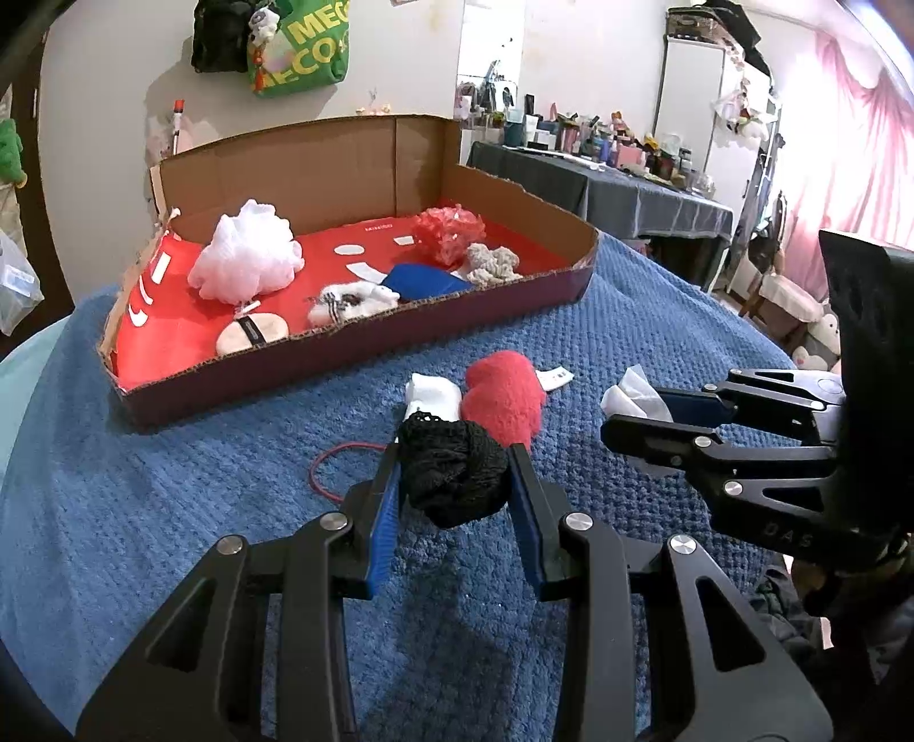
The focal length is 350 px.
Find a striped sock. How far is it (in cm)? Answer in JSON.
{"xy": [349, 300], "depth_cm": 24.5}
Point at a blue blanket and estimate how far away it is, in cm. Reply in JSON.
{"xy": [172, 514], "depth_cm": 12.1}
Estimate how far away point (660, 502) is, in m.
0.15
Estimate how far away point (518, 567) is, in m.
0.13
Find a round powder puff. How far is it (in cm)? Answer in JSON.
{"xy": [252, 334], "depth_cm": 20.9}
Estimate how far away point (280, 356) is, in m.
0.17
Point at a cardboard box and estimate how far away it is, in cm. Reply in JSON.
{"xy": [366, 354], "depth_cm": 21.1}
